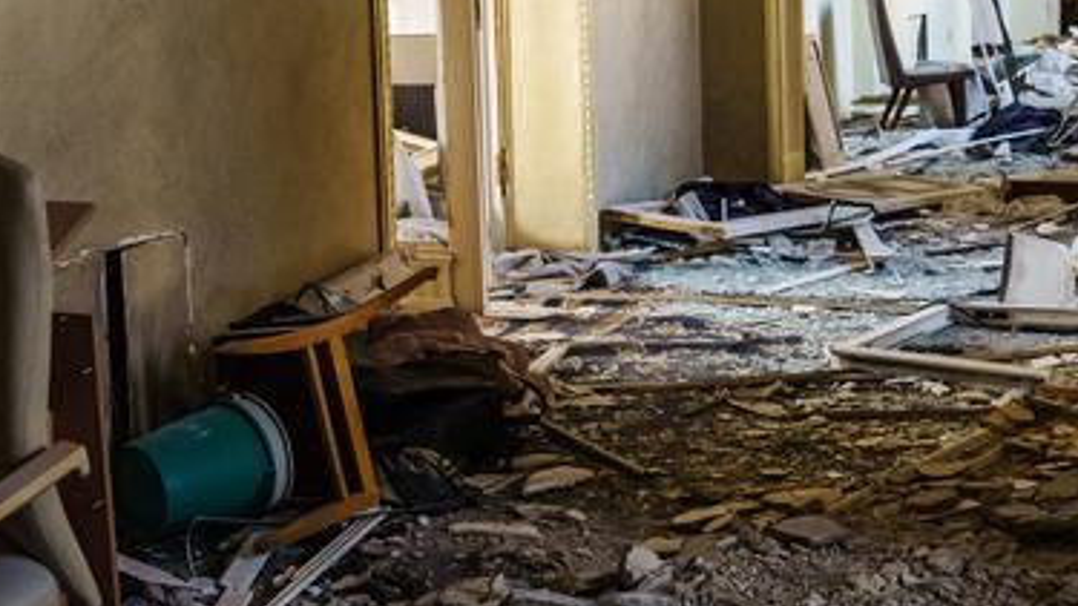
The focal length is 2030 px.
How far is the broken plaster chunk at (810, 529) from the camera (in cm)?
433.2
